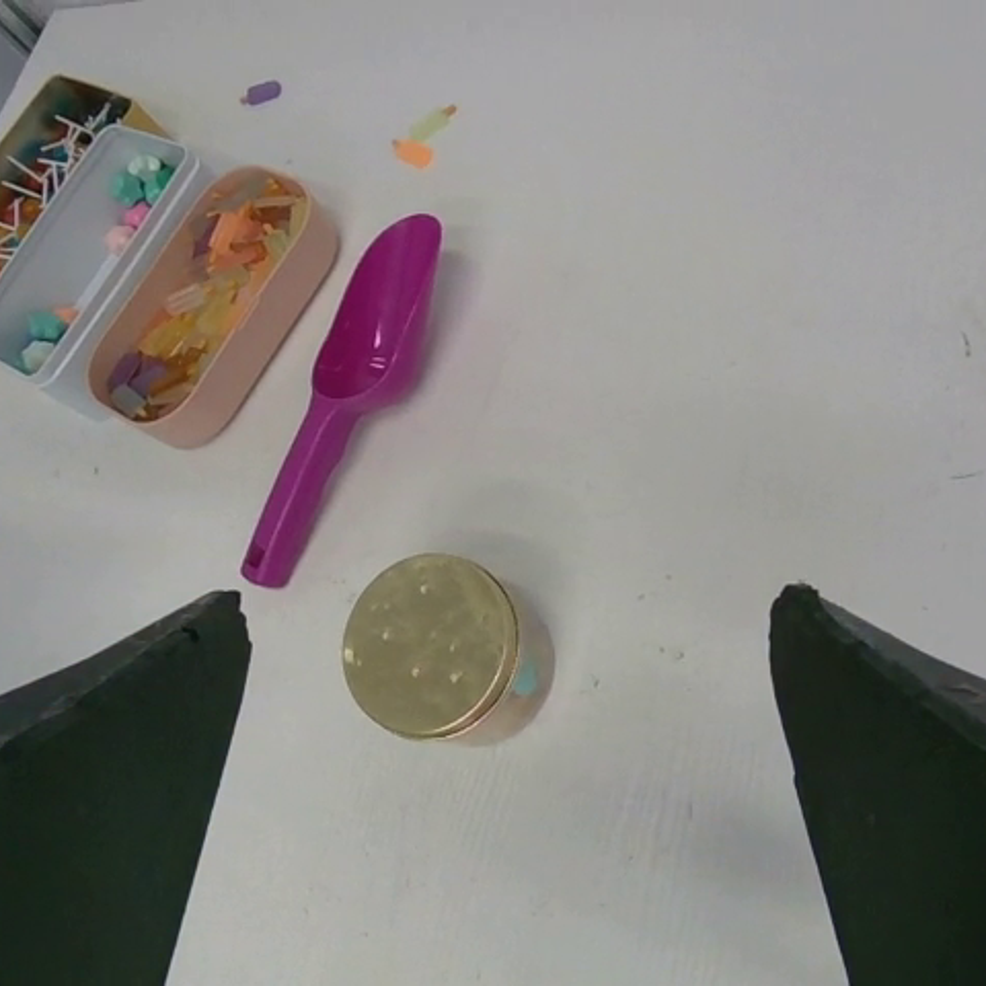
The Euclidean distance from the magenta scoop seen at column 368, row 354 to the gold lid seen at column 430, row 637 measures 190mm.
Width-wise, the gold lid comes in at 81mm.
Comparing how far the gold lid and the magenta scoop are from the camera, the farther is the magenta scoop.
